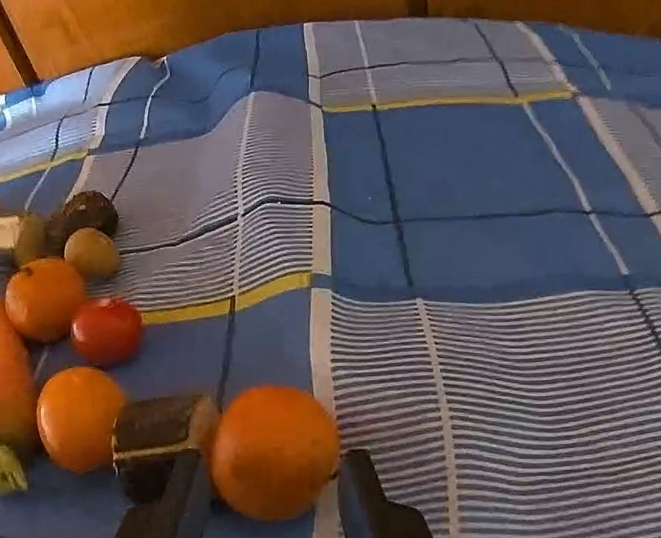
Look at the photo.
Say the depth of the spot at x=204, y=146.
(a) 0.302 m
(b) 0.168 m
Answer: (a)
Give the depth of the spot at x=388, y=51 relative to the camera.
(a) 0.238 m
(b) 0.343 m
Answer: (b)
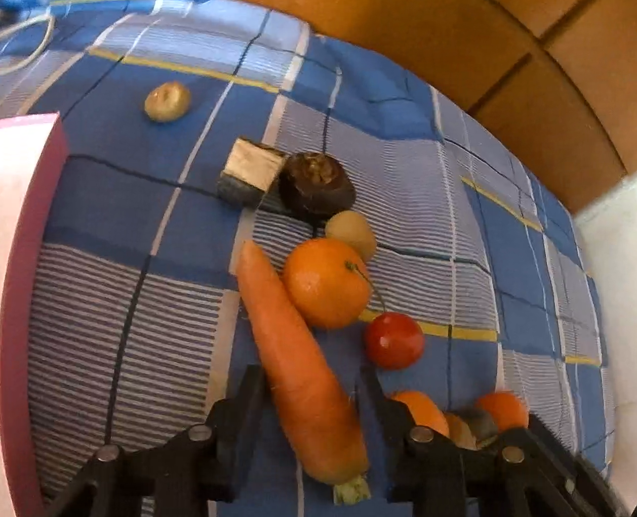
Say the depth of the lone pale fruit at x=167, y=101.
(a) 0.070 m
(b) 0.147 m
Answer: (b)
Give the depth of the long carrot at x=296, y=360 relative to the camera.
(a) 0.110 m
(b) 0.062 m
Answer: (a)
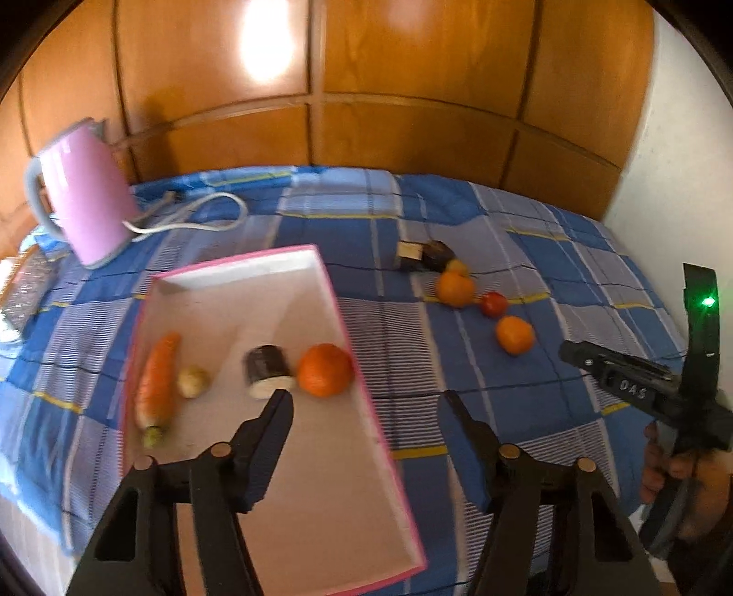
Say the depth of the carrot at x=158, y=381.
(a) 0.796 m
(b) 0.373 m
(c) 0.082 m
(d) 0.174 m
Answer: (d)
Give the depth of the pink-rimmed tray at x=330, y=293 relative to the camera.
(a) 0.241 m
(b) 0.437 m
Answer: (a)
